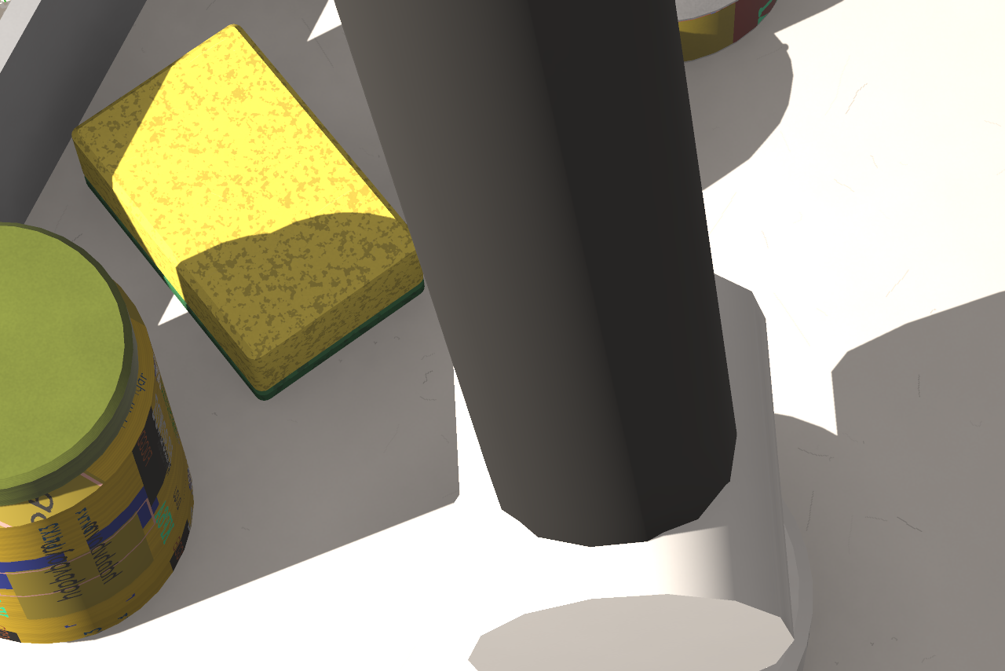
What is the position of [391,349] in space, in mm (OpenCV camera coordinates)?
(-32, 4, 1006)

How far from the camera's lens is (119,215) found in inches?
39.85

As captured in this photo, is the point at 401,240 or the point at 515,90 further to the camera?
the point at 401,240

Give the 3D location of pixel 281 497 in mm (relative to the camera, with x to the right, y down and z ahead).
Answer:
(-63, 46, 988)

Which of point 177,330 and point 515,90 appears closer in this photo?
point 515,90

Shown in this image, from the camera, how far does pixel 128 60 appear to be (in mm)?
1047

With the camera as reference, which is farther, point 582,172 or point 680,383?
point 680,383

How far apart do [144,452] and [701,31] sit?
0.227m

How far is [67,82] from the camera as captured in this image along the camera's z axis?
101.6 cm

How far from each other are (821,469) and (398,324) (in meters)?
0.130

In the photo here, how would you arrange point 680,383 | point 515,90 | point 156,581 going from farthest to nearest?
1. point 156,581
2. point 680,383
3. point 515,90

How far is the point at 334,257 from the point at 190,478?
75 mm

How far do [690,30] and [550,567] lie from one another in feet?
0.811

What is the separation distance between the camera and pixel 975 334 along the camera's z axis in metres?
1.002

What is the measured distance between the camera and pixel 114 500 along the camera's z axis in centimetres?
90.0

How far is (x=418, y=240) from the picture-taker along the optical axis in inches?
27.36

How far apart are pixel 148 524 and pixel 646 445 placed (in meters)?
0.208

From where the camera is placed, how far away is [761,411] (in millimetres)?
855

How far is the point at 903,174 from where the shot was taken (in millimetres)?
1023

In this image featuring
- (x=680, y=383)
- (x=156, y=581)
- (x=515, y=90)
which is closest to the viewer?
(x=515, y=90)

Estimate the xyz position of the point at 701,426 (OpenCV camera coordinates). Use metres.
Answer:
(0.045, 0.021, 0.787)

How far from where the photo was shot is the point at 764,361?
87.1 centimetres

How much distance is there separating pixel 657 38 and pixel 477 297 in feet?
0.293
